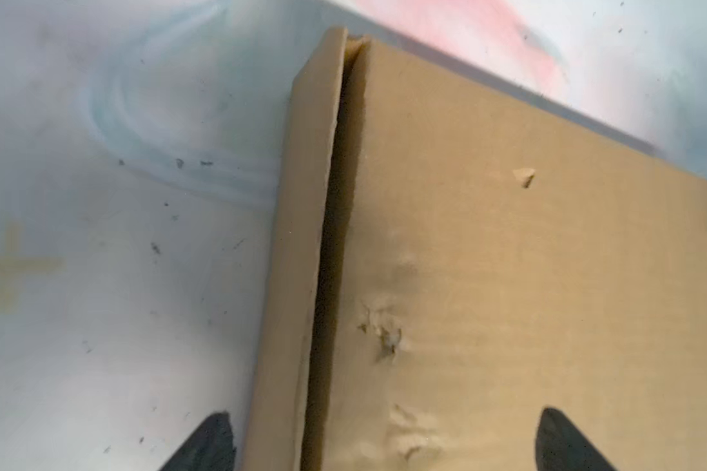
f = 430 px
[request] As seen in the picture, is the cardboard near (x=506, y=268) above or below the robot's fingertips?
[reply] above
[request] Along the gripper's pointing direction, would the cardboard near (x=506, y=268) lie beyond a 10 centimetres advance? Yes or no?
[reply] no
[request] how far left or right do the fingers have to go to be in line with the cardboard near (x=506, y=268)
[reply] right by 4.9 centimetres
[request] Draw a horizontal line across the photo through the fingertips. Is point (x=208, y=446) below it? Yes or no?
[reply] yes
